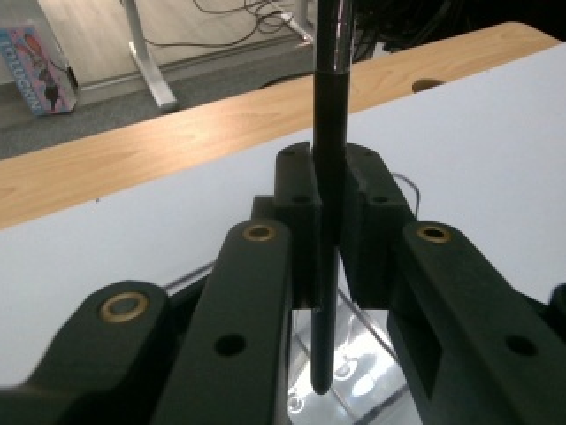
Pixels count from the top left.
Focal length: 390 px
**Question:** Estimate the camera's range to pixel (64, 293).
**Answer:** about 222 mm

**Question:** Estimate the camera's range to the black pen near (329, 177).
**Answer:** about 106 mm

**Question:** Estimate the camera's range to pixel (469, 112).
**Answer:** about 351 mm

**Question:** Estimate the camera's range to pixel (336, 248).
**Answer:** about 112 mm

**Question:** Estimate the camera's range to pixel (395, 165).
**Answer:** about 302 mm

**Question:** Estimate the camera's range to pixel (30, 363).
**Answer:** about 196 mm

